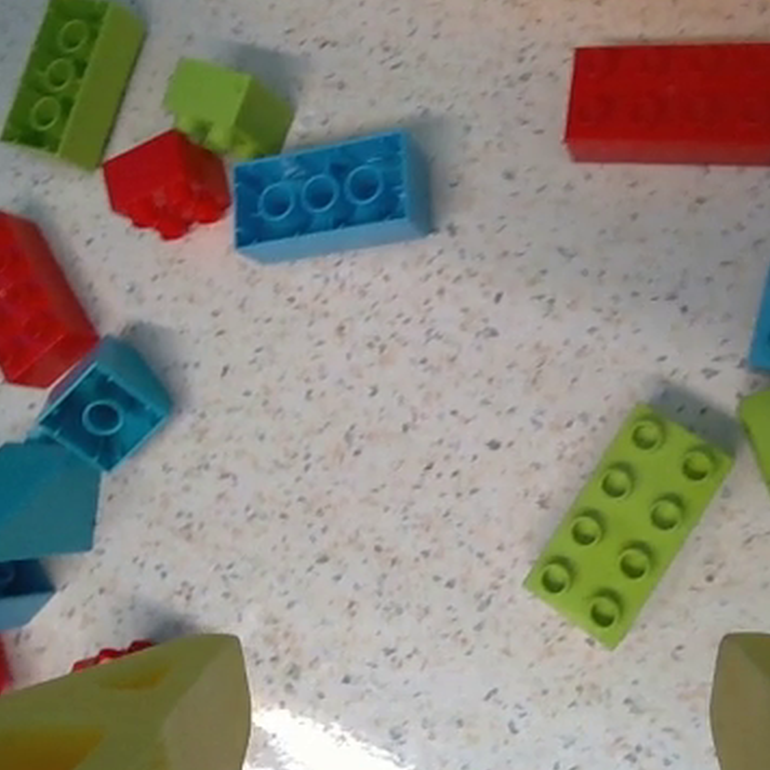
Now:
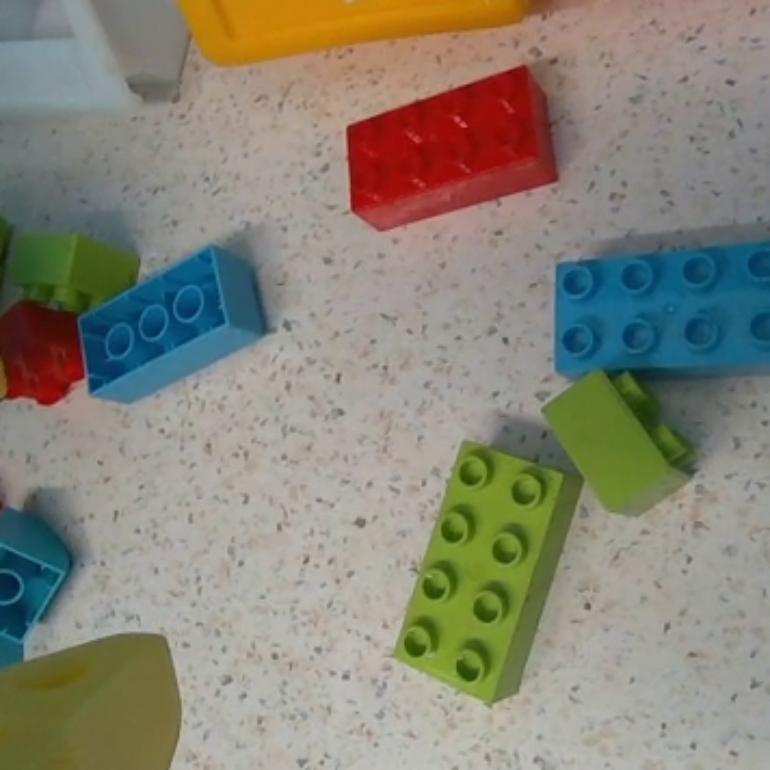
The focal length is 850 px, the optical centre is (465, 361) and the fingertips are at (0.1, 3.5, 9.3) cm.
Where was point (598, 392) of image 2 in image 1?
out of view
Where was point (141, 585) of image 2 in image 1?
[243, 446]
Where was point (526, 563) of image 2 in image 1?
[679, 532]
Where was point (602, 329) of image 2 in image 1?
out of view
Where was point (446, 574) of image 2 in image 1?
[597, 523]
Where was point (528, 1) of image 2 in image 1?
out of view
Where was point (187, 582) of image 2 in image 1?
[294, 456]
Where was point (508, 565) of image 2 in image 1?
[664, 531]
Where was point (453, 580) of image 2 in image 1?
[602, 531]
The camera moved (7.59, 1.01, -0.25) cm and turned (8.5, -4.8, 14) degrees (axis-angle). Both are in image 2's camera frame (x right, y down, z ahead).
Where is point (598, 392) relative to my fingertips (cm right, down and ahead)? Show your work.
Match in image 1: out of view, so can't triangulate
Depth by eye ~ 21.2 cm
Right of the camera = (x - centre x) * depth / focal length = (598 - 465) * 21.2 / 850 = 3.3 cm
Down from the camera = (y - centre y) * depth / focal length = (392 - 361) * 21.2 / 850 = 0.8 cm
Offset = (right, down, depth) - fingertips = (3.3, 0.8, 21.2) - (0.1, 3.5, 9.3) = (3.2, -2.7, 11.9) cm
Between the fingers? no
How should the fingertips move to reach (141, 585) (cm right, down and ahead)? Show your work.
Match in image 1: (243, 446)
Lens distortion: small
Corrected for the turn = (243, 446) rotated by (-8.5, 4.8, -14) degrees = (354, 616)
Parallax in x = 354 - 141 = 213 px
Pixels from centre = 354 - 465 = -111 px
Depth = (focal length * move right - pixels from centre * move ahead) / parallax = (850 * 7.59 - (-111) * (-0.25)) / 213 = (6451.5 - 27.75) / 213 = 6423.75 / 213 = 30.2 cm
Right of the camera = (x - centre x) * depth / focal length = (141 - 465) * 30.2 / 850 = -11.5 cm
Down from the camera = (y - centre y) * depth / focal length = (585 - 361) * 30.2 / 850 = 8.0 cm
Offset = (right, down, depth) - fingertips = (-11.5, 8.0, 30.2) - (0.1, 3.5, 9.3) = (-11.6, 4.5, 20.9) cm
Between the fingers? no
